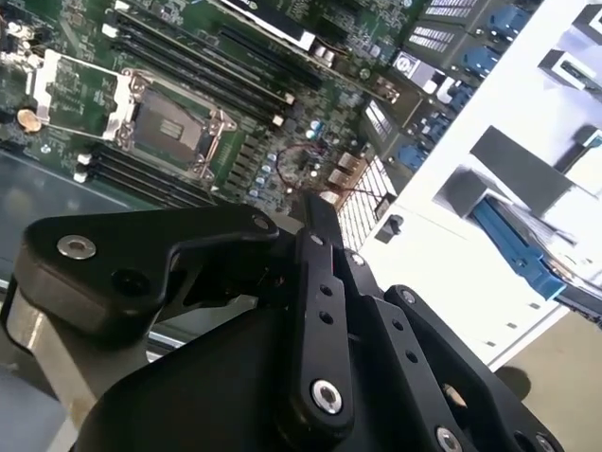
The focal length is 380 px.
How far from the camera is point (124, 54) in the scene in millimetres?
301

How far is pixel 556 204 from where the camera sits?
0.239m

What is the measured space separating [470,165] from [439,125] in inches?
7.05

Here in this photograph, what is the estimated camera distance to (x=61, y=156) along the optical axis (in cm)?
35.1

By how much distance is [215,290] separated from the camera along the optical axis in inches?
4.11

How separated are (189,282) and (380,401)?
53 mm

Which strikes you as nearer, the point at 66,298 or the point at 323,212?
the point at 66,298

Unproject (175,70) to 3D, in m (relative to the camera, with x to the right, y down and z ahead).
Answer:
(-0.103, -0.128, 0.305)

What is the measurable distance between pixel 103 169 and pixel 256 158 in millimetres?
147

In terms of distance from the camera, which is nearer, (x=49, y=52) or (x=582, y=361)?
(x=49, y=52)

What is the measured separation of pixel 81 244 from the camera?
72mm

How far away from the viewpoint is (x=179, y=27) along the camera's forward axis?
0.289 metres

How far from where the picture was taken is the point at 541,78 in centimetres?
32.5

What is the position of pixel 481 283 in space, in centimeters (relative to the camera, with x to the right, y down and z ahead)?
(22.2, 7.1, 45.8)

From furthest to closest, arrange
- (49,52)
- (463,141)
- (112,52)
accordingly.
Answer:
1. (112,52)
2. (49,52)
3. (463,141)

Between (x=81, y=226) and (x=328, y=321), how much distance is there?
0.183 ft

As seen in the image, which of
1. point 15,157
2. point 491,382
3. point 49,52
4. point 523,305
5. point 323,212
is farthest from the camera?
point 523,305

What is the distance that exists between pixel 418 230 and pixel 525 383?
185.2 centimetres

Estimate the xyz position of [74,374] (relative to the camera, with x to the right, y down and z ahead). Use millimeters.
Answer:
(-38, 25, 62)

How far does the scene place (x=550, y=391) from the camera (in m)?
1.849

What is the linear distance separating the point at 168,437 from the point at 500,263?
1.528 feet

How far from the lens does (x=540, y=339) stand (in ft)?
5.441

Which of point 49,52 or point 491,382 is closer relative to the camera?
point 491,382
